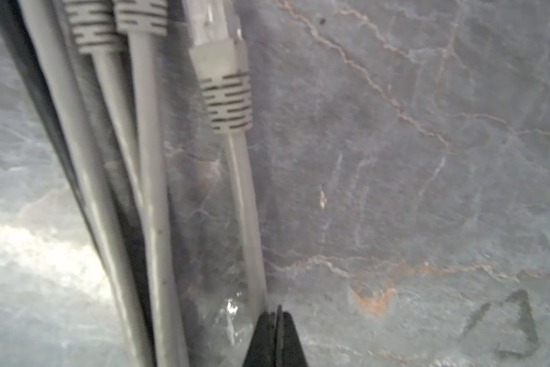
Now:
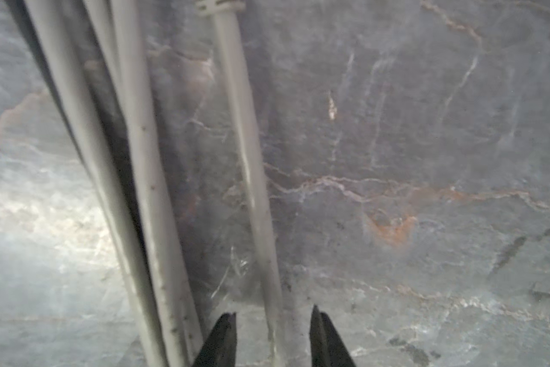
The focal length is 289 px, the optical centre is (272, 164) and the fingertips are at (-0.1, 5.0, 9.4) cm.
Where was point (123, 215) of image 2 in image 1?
[133, 303]
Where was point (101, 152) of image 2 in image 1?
[117, 248]
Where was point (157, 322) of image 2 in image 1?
out of view
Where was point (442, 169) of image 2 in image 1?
[417, 248]
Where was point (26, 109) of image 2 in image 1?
[46, 203]
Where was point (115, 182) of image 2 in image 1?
[128, 271]
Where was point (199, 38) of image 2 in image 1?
[209, 143]
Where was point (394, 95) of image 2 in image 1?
[376, 188]
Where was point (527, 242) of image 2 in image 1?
[491, 308]
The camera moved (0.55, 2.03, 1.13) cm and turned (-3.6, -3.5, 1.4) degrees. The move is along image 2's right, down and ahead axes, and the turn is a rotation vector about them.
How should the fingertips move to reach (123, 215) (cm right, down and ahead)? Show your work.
Match in image 1: (133, 303)
Lens distortion: small, but non-square pixels can throw off triangulation
Depth ~ 8.1 cm
Right of the camera = (x - centre x) * depth / focal length = (123 - 272) * 8.1 / 289 = -4.2 cm
Down from the camera = (y - centre y) * depth / focal length = (215 - 164) * 8.1 / 289 = 1.4 cm
From the fingertips = (right, down, depth) - fingertips = (-4.2, 1.4, 8.1) - (-0.1, 5.0, 9.4) = (-4.1, -3.6, -1.3) cm
Would closing now pinch that exact spot? no
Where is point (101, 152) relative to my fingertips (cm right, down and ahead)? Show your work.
Match in image 1: (117, 248)
Lens distortion: small, but non-square pixels can throw off triangulation
Depth ~ 7.6 cm
Right of the camera = (x - centre x) * depth / focal length = (101 - 272) * 7.6 / 289 = -4.5 cm
Down from the camera = (y - centre y) * depth / focal length = (152 - 164) * 7.6 / 289 = -0.3 cm
From the fingertips = (right, down, depth) - fingertips = (-4.5, -0.3, 7.6) - (-0.1, 5.0, 9.4) = (-4.4, -5.3, -1.8) cm
Would closing now pinch that exact spot? no
